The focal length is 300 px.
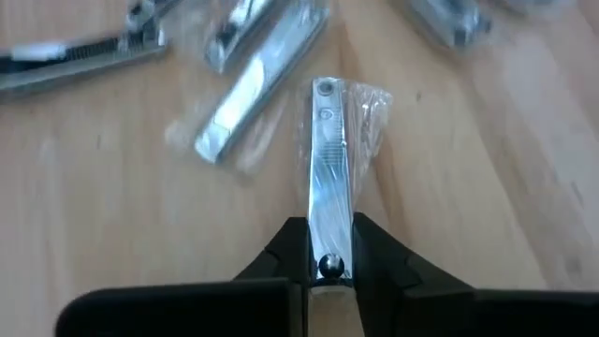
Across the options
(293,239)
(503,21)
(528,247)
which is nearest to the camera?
(293,239)

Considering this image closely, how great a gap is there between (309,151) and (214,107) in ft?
0.126

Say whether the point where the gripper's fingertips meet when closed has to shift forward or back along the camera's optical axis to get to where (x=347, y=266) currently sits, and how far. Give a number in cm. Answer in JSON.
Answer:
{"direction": "back", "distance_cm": 2.0}

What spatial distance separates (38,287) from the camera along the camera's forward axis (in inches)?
3.63

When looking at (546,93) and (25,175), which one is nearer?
(25,175)

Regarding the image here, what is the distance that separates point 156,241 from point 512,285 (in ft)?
0.389

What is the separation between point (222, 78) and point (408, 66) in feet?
0.241

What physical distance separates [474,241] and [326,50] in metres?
0.090

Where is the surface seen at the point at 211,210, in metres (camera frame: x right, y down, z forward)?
(-0.030, 0.013, 0.102)

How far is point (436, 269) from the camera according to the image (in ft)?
0.219

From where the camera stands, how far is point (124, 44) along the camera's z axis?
11.4cm

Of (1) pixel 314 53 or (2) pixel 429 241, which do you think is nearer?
(2) pixel 429 241

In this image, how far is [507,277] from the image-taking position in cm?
10.0

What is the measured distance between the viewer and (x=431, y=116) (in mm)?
115

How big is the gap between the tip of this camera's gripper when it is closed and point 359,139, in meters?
0.033

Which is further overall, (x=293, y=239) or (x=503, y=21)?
(x=503, y=21)

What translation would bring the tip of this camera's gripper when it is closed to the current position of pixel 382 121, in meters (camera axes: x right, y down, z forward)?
(0.020, -0.038, 0.005)

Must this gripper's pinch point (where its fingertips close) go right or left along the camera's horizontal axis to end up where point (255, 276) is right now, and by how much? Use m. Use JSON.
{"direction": "left", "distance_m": 0.020}

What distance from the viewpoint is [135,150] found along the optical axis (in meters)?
0.107

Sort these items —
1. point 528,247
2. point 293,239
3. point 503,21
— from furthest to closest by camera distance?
point 503,21 > point 528,247 > point 293,239

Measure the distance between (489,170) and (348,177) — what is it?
0.053 metres

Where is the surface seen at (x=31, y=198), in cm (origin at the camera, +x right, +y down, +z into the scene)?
(-9.0, 0.9, 9.9)

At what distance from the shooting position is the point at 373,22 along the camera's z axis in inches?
4.82

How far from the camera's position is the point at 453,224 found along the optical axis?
0.104 meters

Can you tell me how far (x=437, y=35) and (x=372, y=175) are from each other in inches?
2.54

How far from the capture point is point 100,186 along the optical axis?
10.2cm

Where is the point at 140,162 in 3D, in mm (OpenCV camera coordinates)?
(-56, -3, 106)
